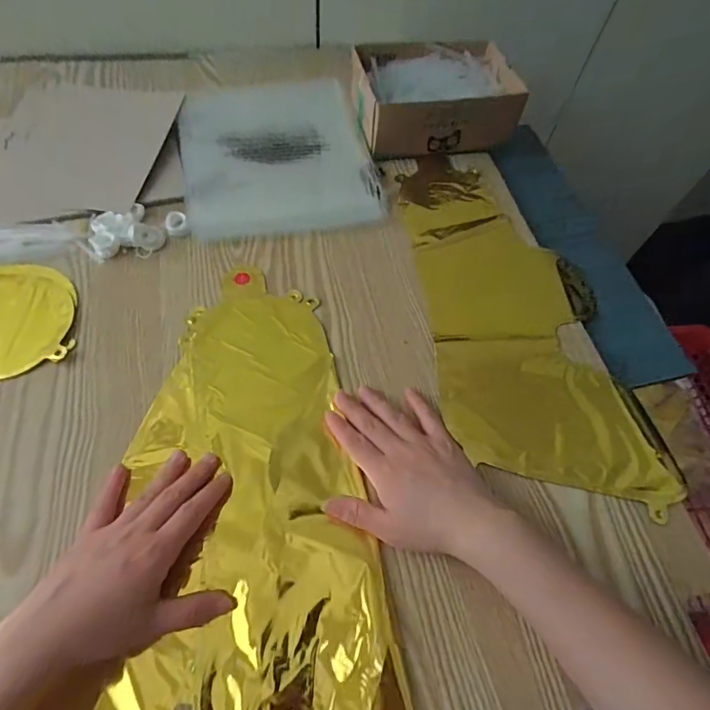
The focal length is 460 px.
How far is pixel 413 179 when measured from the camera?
54.4 centimetres

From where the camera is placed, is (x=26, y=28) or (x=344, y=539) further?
(x=26, y=28)

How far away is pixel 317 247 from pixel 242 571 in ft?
1.03

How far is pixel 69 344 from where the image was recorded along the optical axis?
403mm

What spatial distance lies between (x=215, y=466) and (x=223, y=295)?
17.0cm

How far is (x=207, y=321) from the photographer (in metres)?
0.43

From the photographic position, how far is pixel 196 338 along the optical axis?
41.7cm

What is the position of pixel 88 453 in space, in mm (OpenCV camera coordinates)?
(-210, 78, 362)

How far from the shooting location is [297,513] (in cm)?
34.4

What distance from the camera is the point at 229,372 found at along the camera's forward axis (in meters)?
0.40

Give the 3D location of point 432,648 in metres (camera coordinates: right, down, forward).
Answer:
(0.052, 0.199, 0.310)

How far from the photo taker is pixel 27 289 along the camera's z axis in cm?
42.6

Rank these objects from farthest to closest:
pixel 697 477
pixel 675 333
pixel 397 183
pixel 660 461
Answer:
pixel 675 333 → pixel 697 477 → pixel 397 183 → pixel 660 461

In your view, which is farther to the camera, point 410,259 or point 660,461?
point 410,259

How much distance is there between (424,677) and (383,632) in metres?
0.04

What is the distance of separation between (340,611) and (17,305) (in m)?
0.38

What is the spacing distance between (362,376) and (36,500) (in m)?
0.27

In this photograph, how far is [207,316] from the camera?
43.1cm

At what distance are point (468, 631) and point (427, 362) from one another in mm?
212

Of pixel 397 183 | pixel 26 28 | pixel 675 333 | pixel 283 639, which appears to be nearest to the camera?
pixel 283 639

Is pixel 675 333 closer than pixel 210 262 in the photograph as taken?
No

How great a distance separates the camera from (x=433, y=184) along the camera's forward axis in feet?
1.78

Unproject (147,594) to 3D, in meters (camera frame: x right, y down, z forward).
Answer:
(-0.132, 0.153, 0.292)
